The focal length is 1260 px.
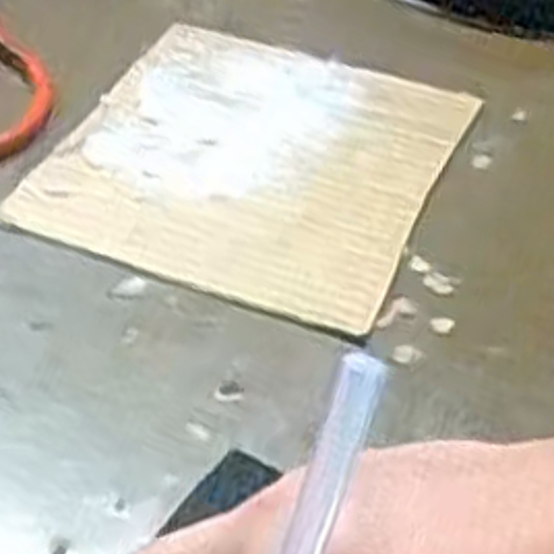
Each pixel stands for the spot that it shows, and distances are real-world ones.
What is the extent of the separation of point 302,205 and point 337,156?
3.9 centimetres

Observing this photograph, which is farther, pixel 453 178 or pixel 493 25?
pixel 493 25

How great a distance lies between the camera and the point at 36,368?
443 millimetres

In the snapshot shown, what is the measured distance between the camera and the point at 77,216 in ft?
1.64

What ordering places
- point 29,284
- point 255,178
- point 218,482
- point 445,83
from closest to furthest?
1. point 218,482
2. point 29,284
3. point 255,178
4. point 445,83

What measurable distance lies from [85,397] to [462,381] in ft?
0.43

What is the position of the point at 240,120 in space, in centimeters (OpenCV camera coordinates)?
(-1.6, -6.9, 55.4)

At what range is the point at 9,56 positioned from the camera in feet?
1.90

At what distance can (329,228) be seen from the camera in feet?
1.66

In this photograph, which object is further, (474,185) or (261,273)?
(474,185)

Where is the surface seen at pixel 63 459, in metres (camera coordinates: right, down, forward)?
(-0.069, 0.059, 0.411)

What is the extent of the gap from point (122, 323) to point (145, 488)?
7.8 centimetres

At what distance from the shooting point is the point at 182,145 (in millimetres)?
537

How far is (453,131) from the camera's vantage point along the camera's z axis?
0.56 m

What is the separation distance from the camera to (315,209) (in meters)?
0.51

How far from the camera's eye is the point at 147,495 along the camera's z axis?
0.41 m

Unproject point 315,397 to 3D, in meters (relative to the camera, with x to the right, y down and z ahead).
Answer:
(0.013, 0.042, 0.442)

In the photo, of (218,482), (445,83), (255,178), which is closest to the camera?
(218,482)

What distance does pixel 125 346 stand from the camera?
0.46m

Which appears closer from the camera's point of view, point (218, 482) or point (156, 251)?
point (218, 482)

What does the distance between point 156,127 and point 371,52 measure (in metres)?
0.14

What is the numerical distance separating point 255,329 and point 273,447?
0.06m

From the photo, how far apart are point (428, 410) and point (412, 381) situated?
0.01m
